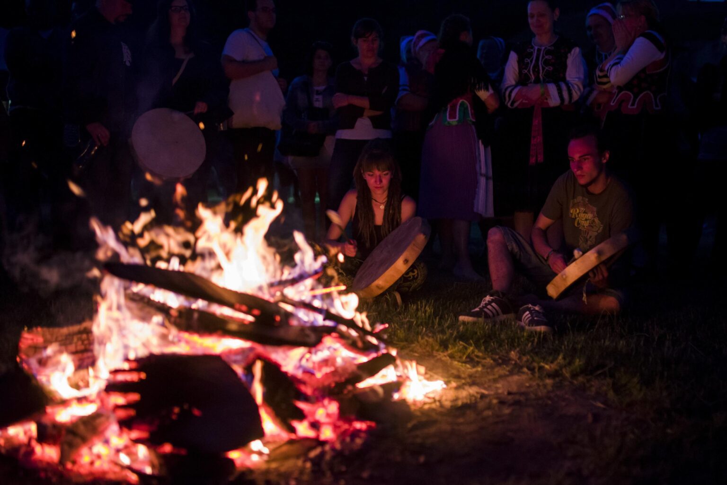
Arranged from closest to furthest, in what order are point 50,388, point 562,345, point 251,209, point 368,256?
1. point 50,388
2. point 562,345
3. point 368,256
4. point 251,209

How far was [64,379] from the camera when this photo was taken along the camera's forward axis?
3.45m

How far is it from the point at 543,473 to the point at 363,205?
3.25 metres

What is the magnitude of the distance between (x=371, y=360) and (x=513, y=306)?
5.75ft

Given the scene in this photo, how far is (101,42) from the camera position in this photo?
20.2 feet

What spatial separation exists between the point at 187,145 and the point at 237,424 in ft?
13.0

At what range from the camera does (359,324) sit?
455 centimetres

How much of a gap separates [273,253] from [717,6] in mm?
11080

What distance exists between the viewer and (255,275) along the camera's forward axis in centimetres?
443

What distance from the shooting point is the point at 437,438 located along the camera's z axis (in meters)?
3.11

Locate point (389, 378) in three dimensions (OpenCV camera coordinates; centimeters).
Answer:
(14, 71, 368)

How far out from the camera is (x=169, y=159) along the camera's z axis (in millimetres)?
6418

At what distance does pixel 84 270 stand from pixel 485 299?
11.9 feet

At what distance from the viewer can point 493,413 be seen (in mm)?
3369

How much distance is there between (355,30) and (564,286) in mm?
3316

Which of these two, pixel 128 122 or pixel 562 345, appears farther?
pixel 128 122

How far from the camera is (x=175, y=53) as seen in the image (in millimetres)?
6684

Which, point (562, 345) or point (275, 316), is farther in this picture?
point (562, 345)

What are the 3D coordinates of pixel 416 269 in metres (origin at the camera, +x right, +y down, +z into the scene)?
(0.41, 0.21, 5.52)

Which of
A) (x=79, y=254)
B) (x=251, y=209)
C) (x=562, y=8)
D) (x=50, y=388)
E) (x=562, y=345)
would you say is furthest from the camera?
(x=562, y=8)

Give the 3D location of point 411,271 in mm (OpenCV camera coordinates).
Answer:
(373, 222, 5523)

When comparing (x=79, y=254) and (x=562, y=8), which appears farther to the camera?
(x=562, y=8)

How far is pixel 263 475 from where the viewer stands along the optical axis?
2.81m
